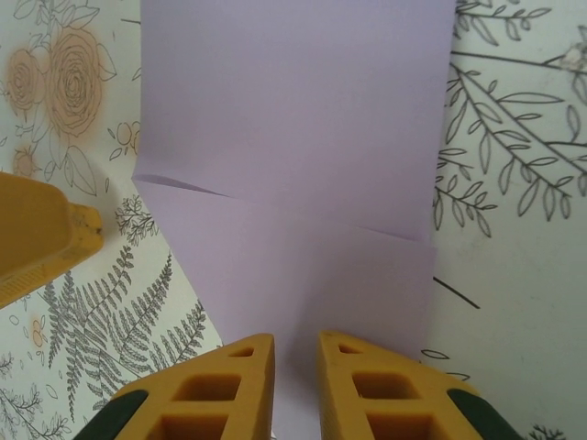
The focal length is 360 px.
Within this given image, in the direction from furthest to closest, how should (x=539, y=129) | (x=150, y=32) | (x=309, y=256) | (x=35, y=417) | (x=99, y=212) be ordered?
(x=35, y=417), (x=99, y=212), (x=150, y=32), (x=309, y=256), (x=539, y=129)

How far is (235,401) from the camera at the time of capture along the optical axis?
6.1 cm

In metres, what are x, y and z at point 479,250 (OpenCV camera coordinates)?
(0.038, 0.006, 0.074)

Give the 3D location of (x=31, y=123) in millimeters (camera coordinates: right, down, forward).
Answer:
(-119, -43, 162)

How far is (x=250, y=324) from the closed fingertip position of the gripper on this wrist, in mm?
19

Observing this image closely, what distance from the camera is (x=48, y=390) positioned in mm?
179

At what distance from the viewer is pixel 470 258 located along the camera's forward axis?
75 mm

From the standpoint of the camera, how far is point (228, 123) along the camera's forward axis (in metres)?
0.104

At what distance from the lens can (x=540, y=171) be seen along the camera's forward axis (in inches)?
2.65

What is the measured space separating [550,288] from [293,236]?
5.7 centimetres

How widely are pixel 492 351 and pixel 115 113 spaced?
0.137 metres

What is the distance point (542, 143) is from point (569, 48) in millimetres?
17

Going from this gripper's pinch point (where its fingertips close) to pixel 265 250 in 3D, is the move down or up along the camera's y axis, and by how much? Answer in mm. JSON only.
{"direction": "up", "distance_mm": 25}

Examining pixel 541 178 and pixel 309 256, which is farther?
pixel 309 256

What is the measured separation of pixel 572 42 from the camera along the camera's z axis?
0.063 m

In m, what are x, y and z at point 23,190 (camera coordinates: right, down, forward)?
(-0.063, -0.007, 0.083)

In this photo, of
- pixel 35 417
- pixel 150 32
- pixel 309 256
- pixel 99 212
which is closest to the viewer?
pixel 309 256

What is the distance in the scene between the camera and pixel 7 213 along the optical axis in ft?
0.258

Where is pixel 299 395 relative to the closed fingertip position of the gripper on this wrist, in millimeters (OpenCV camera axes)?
(1, 15, 7)

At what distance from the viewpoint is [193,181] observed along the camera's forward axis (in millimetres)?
113

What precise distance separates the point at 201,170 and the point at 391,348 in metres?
0.073

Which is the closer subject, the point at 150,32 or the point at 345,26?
the point at 345,26

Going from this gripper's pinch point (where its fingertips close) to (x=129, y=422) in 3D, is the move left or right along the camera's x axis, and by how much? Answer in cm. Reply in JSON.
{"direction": "left", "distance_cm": 2.6}

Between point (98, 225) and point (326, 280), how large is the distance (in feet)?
0.297

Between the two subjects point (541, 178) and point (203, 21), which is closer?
point (541, 178)

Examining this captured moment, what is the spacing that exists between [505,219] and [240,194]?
0.066m

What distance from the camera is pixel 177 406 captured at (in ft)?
0.197
